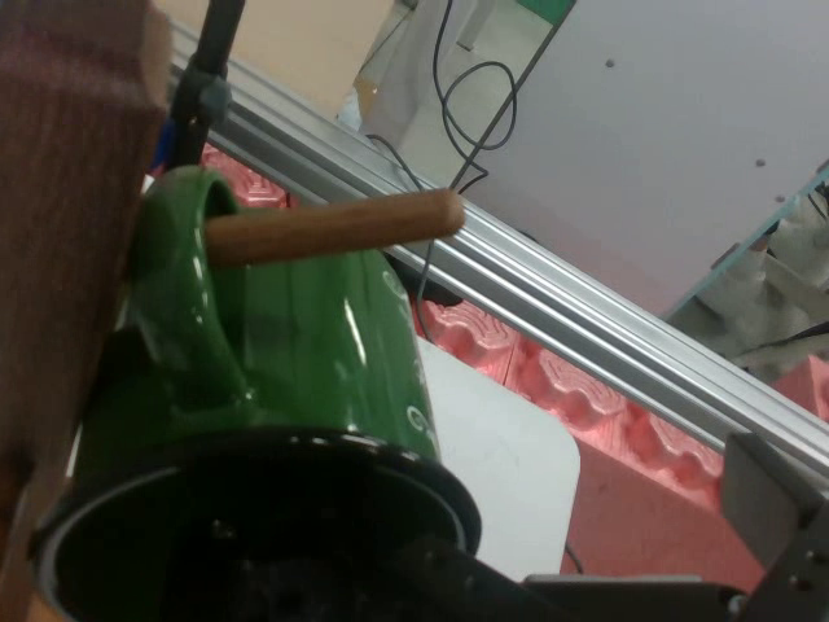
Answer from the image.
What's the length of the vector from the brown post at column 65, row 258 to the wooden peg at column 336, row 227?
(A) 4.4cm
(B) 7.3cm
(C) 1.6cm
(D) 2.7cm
A
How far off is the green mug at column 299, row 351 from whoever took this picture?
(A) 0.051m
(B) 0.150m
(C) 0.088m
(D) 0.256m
B
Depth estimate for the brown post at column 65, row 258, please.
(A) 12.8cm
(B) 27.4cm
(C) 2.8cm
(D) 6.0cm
A
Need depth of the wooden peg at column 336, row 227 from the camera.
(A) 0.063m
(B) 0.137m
B
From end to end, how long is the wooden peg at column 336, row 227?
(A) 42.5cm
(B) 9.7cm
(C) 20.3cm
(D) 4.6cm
D
